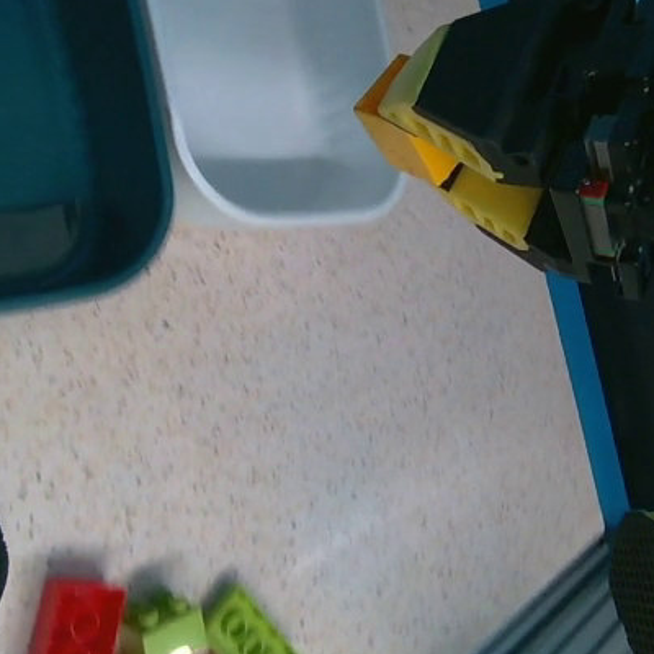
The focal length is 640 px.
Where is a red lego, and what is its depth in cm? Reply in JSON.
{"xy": [80, 612], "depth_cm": 28.0}
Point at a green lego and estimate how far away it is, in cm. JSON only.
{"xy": [249, 643], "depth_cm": 34.1}
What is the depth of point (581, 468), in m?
0.587
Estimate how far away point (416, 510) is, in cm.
44.7
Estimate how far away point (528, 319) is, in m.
0.566
